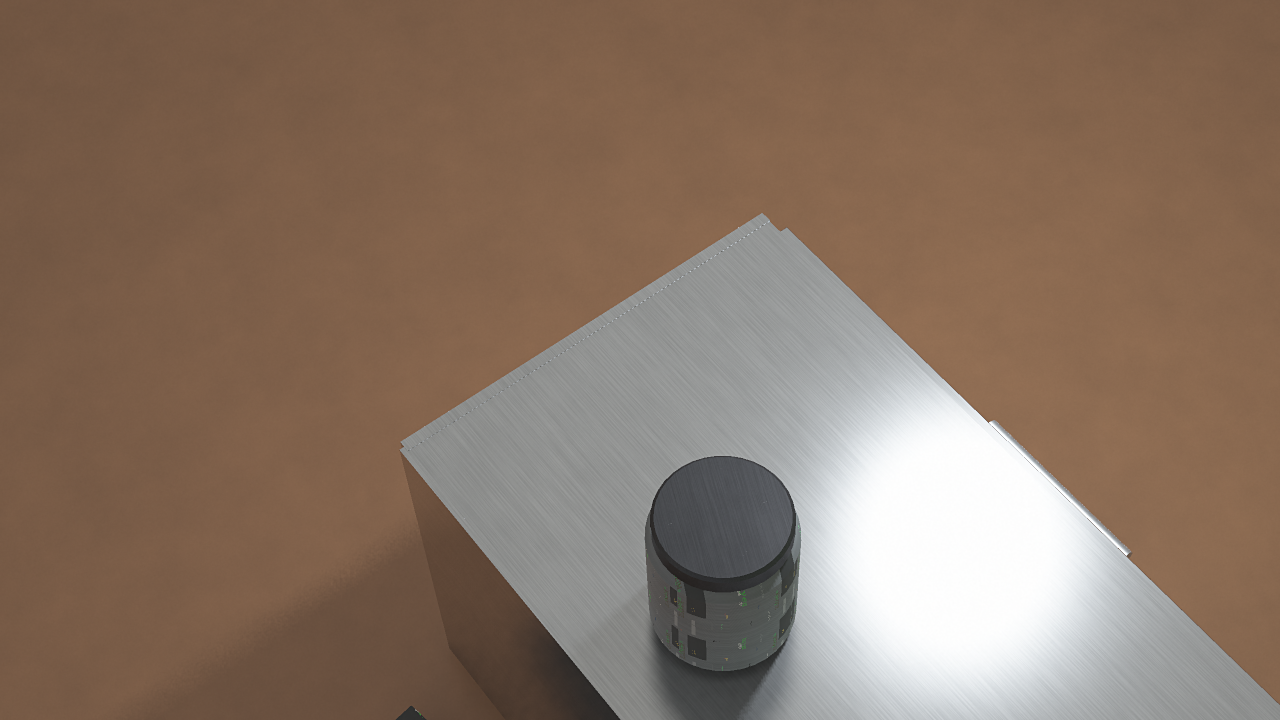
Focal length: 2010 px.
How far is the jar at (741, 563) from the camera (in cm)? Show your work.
Actual size ≈ 8.4 cm
Opposite edges: (646, 563), (799, 563)
Size in the image = 799 - 646 = 153 px
Depth = focal length * actual size / size in the image = 2010 * 8.4 / 153 = 110.4 cm
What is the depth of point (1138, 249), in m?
1.678
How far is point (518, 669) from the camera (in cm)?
131.9
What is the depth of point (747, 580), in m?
1.079
